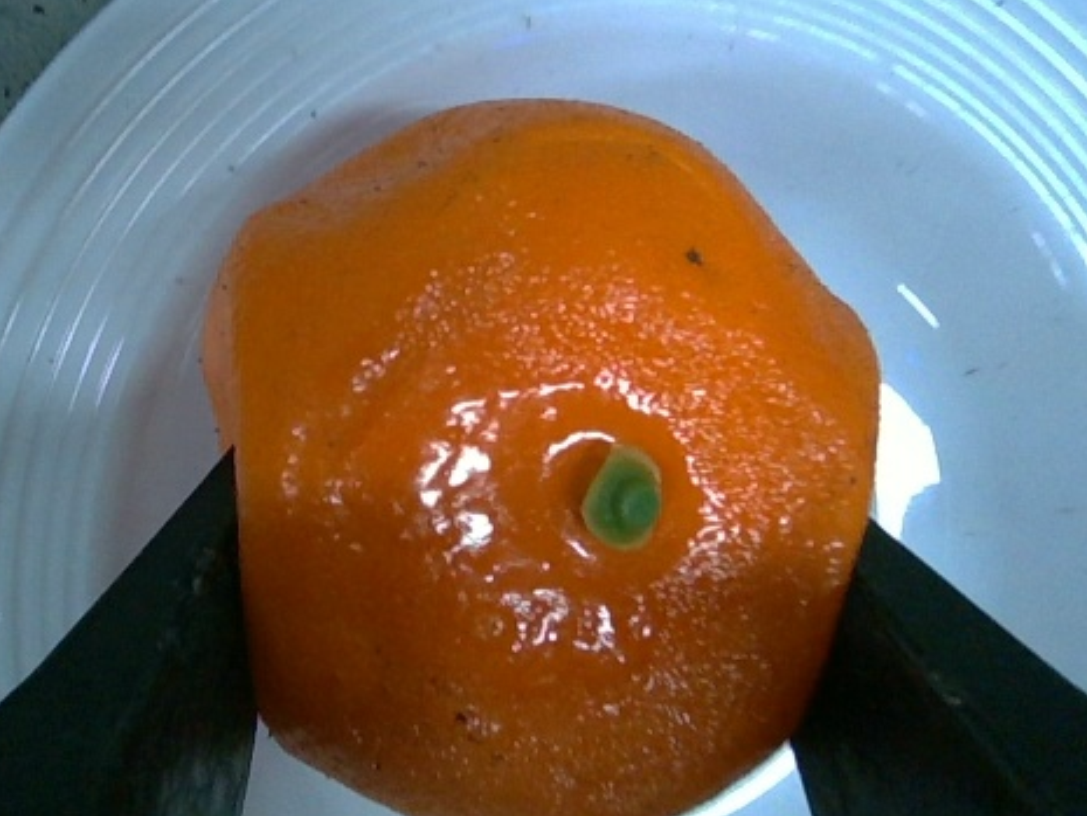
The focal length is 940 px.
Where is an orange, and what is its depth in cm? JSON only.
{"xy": [524, 288], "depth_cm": 7.4}
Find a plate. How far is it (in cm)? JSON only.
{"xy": [910, 78], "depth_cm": 15.0}
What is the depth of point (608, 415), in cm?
7.4
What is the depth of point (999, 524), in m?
0.158
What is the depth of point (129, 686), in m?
0.065
